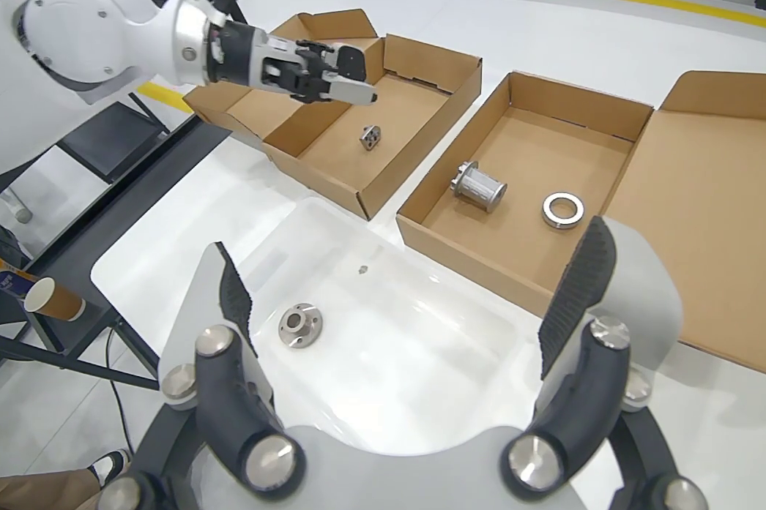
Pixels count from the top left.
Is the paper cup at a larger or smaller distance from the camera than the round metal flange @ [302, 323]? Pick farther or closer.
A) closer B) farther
B) farther

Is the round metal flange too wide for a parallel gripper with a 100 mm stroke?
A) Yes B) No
B) No

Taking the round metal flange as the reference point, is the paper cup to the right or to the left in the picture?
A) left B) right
A) left

